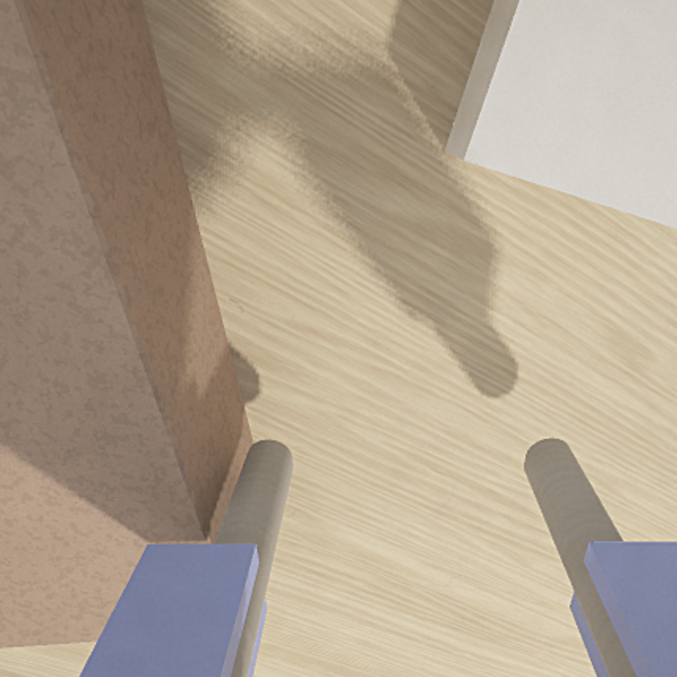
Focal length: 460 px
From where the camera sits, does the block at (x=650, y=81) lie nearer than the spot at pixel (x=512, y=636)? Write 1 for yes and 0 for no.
1
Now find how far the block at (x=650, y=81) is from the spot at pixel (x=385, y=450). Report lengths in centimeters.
~12.5 cm.
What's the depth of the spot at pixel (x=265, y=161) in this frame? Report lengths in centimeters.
~12.0 cm.
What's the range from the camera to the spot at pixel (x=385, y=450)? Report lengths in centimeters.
~15.9 cm.
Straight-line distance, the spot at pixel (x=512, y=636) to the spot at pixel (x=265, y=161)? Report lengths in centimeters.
~22.3 cm.
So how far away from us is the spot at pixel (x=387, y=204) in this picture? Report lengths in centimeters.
~12.3 cm.
